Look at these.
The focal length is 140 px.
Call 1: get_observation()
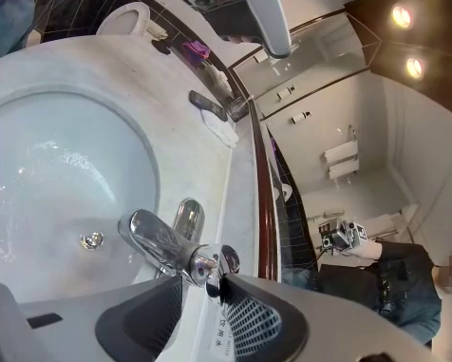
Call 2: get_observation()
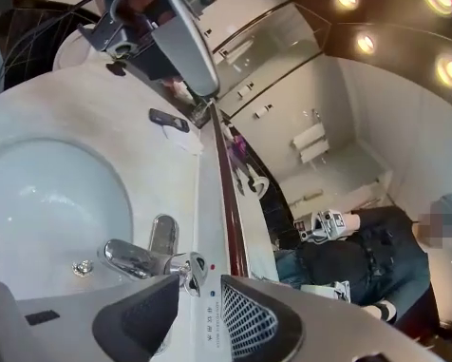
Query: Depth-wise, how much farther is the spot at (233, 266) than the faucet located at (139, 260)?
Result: approximately 98 mm
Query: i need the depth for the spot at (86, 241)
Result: approximately 213 mm
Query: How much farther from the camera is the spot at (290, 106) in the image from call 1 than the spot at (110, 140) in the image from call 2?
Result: 938 mm
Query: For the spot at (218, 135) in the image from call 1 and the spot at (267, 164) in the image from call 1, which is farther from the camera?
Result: the spot at (218, 135) in the image from call 1
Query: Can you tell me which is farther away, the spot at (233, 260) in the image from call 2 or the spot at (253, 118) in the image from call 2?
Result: the spot at (253, 118) in the image from call 2
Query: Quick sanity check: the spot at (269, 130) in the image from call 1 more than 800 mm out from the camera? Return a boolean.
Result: true
